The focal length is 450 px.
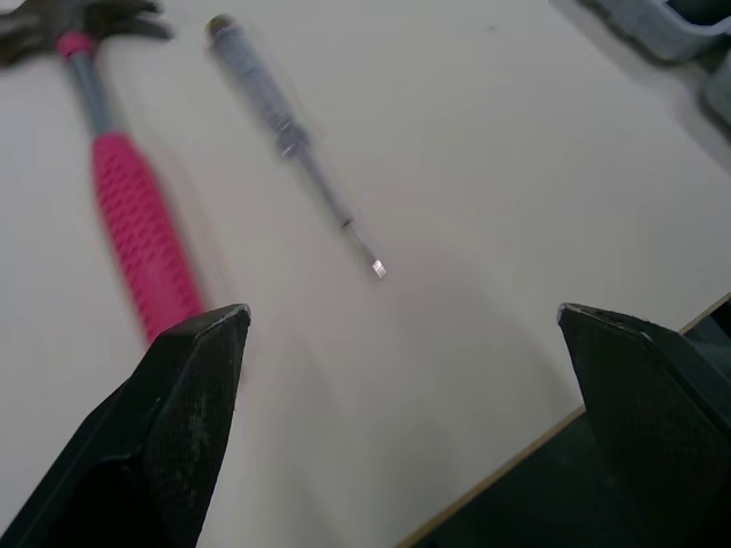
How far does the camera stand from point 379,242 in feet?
0.539

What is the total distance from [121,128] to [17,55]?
5.5 cm

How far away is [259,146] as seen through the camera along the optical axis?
174 mm

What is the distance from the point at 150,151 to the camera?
17.1cm

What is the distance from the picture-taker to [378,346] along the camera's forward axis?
15.2cm

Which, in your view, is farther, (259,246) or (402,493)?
(259,246)

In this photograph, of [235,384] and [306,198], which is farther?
[306,198]

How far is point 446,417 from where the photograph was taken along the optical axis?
0.478ft

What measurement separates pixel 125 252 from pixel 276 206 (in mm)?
54

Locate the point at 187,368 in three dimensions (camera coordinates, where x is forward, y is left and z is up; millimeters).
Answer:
(67, 27, -14)

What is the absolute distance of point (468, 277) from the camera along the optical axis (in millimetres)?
162

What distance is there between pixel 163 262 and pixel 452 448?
0.111 metres

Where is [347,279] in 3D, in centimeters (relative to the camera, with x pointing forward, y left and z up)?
(15.9, 0.7, -0.1)

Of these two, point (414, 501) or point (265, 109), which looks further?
point (265, 109)

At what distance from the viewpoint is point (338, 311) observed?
0.155 metres

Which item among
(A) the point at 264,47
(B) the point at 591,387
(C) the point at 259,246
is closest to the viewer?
(B) the point at 591,387

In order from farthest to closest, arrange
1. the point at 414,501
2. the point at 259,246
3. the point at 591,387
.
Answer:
the point at 259,246
the point at 414,501
the point at 591,387

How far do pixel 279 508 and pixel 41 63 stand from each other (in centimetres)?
19.5

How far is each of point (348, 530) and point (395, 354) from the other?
0.178ft

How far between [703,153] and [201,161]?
20.6 cm

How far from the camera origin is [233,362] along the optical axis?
0.091 m

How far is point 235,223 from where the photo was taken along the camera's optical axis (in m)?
0.164

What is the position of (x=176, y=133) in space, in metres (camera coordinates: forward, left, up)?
(0.175, 0.075, 0.056)
